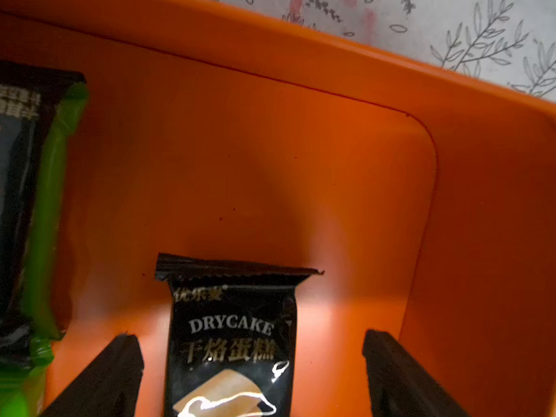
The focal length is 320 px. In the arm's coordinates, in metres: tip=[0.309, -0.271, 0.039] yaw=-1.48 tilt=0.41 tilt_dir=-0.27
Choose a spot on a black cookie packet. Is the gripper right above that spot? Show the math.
Black cookie packet: pixel (230, 371)
Spot straight below the gripper: (242, 328)
Offset right in the image ≈ -0.004 m
Offset up in the image ≈ -0.014 m
Image right, in the arm's axes = (cos(yaw), sin(yaw)) = (cos(-1.48), sin(-1.48)) = (0.091, -0.996)
Image up, in the arm's axes = (-sin(yaw), cos(yaw)) = (0.996, 0.091)
Move = offset right * image right + offset up * image up = -0.004 * (0.091, -0.996) + (-0.014) * (0.996, 0.091) = (-0.014, 0.003) m
Target = tip + move = (0.309, -0.271) + (-0.014, 0.003) = (0.295, -0.268) m
Distance to move = sqrt((-0.014)^2 + 0.003^2) = 0.014 m
Lined up (within 0.02 m)? 0.014 < 0.02, so yes
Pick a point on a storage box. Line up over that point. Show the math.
Storage box: pixel (500, 223)
Spot straight below the gripper: (242, 328)
Offset right in the image ≈ 0.072 m
Offset up in the image ≈ 0.034 m
Image right, in the arm's axes = (cos(yaw), sin(yaw)) = (cos(-1.48), sin(-1.48)) = (0.091, -0.996)
Image up, in the arm's axes = (-sin(yaw), cos(yaw)) = (0.996, 0.091)
Move = offset right * image right + offset up * image up = 0.072 * (0.091, -0.996) + 0.034 * (0.996, 0.091) = (0.040, -0.069) m
Target = tip + move = (0.309, -0.271) + (0.040, -0.069) = (0.349, -0.340) m
Distance to move = sqrt(0.040^2 + (-0.069)^2) = 0.080 m
Lined up already (within 0.02 m)? 0.080 >= 0.02, so no
